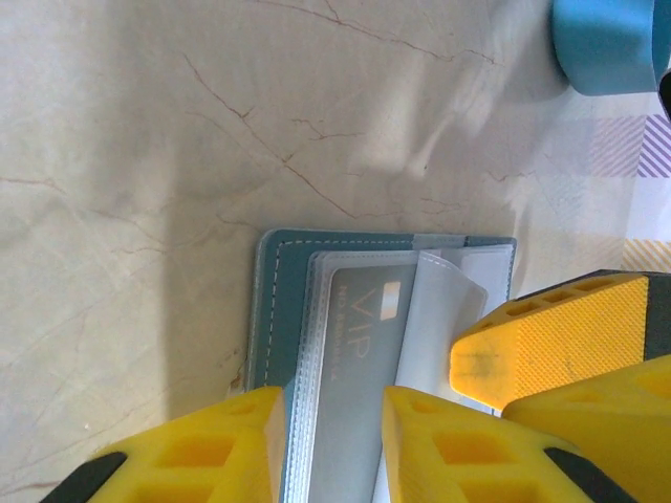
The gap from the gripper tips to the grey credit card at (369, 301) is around 0.033 m.
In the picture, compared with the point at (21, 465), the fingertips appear higher.
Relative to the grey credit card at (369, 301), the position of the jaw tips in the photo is lower.
